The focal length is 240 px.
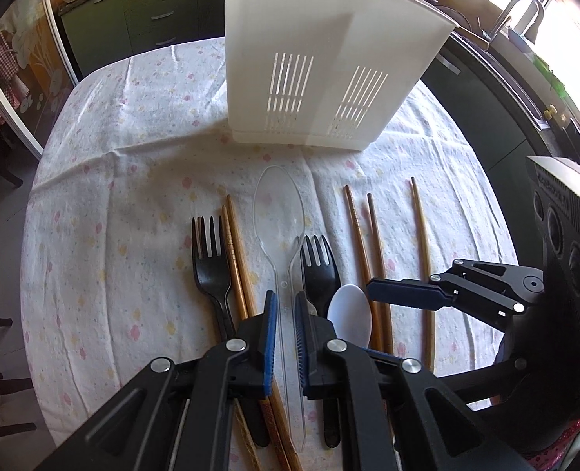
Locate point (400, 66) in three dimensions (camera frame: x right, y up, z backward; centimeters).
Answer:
(7.5, 11.3, -12.0)

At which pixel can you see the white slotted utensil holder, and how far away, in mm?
(309,62), 123 mm

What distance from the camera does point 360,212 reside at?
0.647 feet

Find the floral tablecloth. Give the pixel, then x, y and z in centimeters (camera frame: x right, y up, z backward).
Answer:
[129, 179], at (-13.9, 5.0, -17.2)

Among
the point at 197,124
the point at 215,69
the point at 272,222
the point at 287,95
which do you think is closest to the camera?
the point at 287,95

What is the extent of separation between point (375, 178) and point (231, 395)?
0.21 meters

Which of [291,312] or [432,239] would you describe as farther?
[432,239]

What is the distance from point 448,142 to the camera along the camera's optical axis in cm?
26.1

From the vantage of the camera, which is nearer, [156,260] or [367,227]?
[156,260]

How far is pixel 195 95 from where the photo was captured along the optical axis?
0.709ft

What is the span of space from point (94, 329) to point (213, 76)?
286 millimetres

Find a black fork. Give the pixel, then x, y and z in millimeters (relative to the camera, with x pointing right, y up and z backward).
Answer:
[210,258], at (-55, -16, -161)

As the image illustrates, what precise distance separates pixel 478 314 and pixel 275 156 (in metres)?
0.19

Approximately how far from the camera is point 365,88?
0.14m

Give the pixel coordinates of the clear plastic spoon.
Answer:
(281, 234)

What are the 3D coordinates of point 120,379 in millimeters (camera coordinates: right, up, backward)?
(-123, -104, -119)

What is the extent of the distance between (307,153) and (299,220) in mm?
66

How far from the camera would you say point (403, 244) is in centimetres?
19.4

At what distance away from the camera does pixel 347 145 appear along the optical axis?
0.21 m

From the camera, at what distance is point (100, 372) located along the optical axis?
116 mm

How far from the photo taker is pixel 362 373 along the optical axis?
0.211 ft
